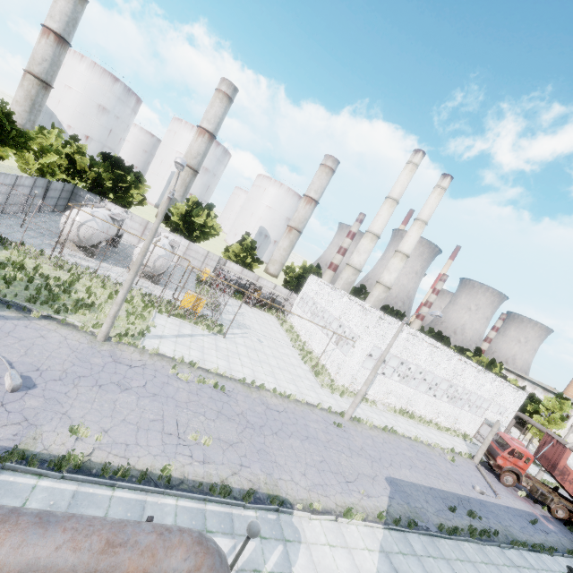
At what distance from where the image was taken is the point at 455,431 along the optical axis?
1299 inches

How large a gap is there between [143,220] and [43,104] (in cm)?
6205

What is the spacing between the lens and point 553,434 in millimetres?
33469

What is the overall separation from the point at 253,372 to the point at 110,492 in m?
12.8

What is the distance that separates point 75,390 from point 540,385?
72172 mm

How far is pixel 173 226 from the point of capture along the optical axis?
4366 cm

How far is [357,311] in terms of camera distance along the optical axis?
1184 inches

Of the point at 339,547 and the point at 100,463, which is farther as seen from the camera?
the point at 339,547

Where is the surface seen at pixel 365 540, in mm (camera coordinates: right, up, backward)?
(3321, -10638, -12008)

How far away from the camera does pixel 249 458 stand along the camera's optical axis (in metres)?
13.0

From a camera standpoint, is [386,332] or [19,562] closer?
[19,562]

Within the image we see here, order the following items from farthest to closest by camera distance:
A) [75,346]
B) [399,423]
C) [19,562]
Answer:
[399,423] → [75,346] → [19,562]

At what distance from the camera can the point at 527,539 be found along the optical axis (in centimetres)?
1898

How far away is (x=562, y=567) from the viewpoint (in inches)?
708

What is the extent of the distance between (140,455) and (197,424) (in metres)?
3.15

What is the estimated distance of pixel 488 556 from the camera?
15.2 meters

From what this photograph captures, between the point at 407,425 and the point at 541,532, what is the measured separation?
10.6 m

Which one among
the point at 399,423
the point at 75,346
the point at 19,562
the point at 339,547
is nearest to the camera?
the point at 19,562

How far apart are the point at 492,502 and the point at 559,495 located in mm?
10324

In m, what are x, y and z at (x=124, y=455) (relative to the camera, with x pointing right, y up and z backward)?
(-5.71, -5.93, -10.06)

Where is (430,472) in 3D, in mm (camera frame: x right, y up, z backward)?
(10462, -13526, -20859)

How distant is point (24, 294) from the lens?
1591cm
